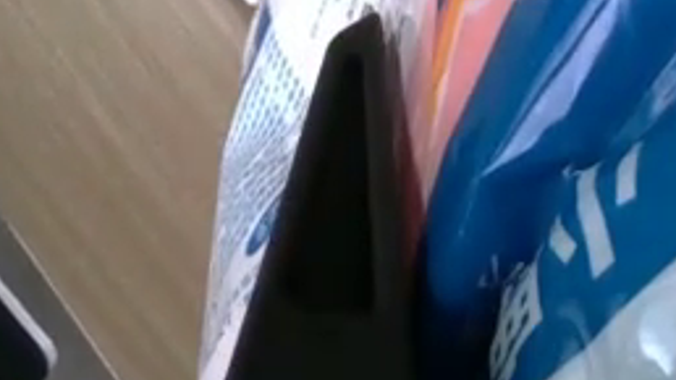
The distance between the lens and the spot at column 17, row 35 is 38.9 cm.
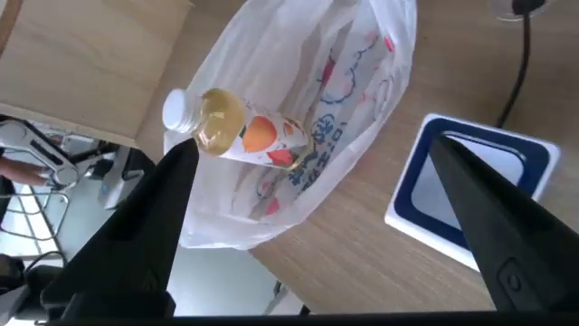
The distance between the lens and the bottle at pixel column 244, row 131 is 29.4 cm.
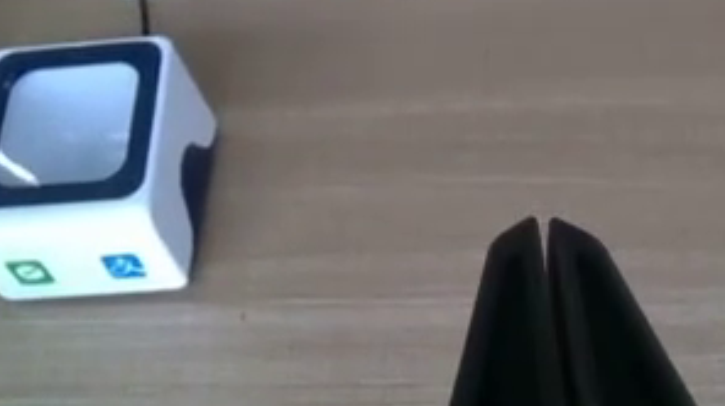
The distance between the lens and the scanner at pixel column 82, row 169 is 39.5 cm.
